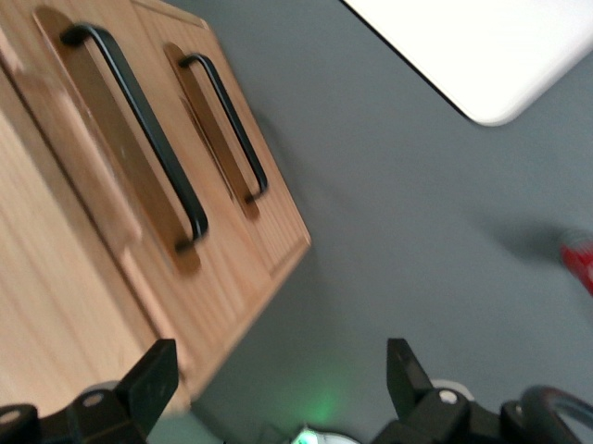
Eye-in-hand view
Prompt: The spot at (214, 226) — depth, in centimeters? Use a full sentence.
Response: The range from the camera to the spot at (214, 226) is 33 cm.

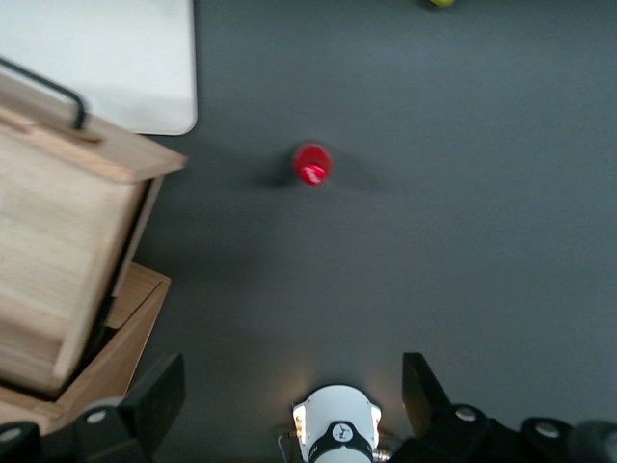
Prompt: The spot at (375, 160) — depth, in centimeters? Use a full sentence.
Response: The range from the camera to the spot at (375, 160) is 64 cm.

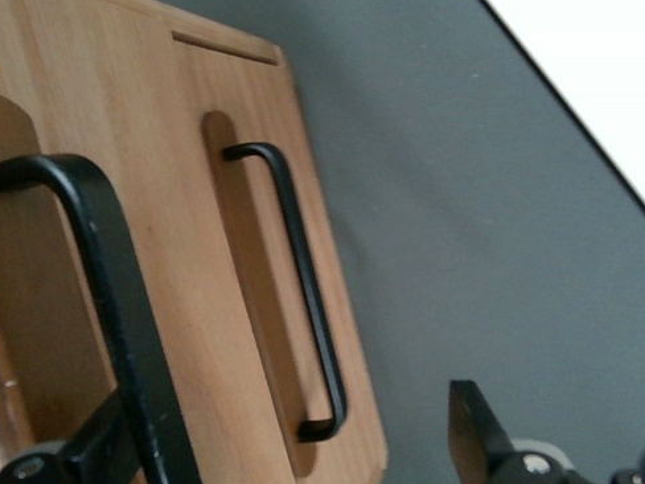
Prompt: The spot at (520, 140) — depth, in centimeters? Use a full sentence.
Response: The range from the camera to the spot at (520, 140) is 34 cm.

